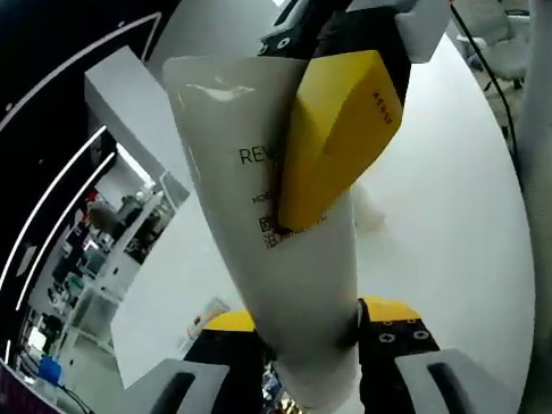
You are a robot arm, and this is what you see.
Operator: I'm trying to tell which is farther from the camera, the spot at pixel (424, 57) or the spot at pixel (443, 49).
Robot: the spot at pixel (443, 49)
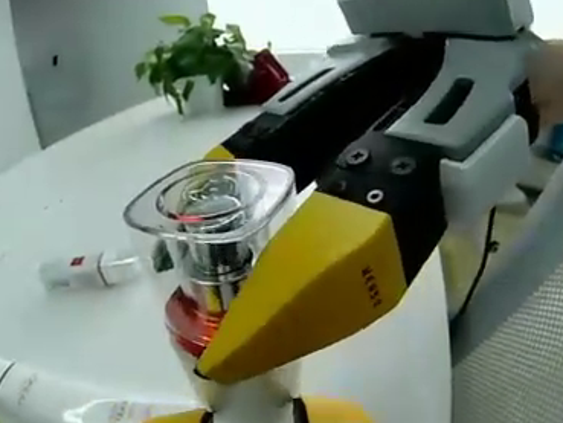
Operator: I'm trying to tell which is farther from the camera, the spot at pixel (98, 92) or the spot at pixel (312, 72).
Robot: the spot at pixel (98, 92)
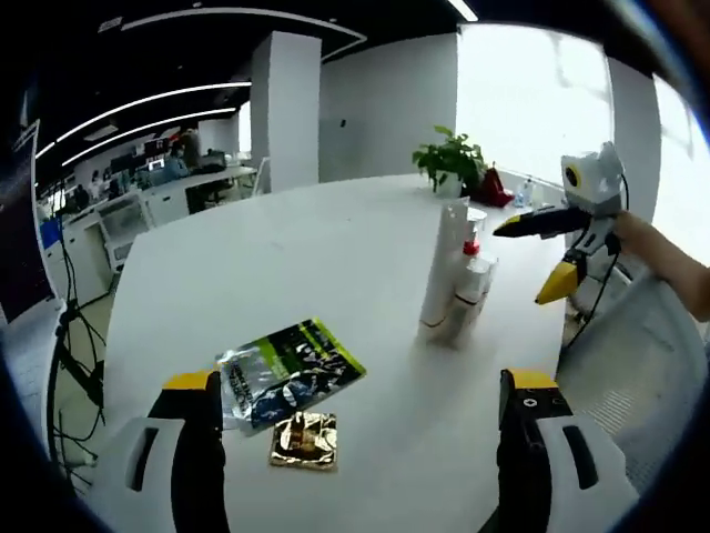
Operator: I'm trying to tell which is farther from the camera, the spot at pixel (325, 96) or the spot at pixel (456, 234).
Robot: the spot at pixel (325, 96)
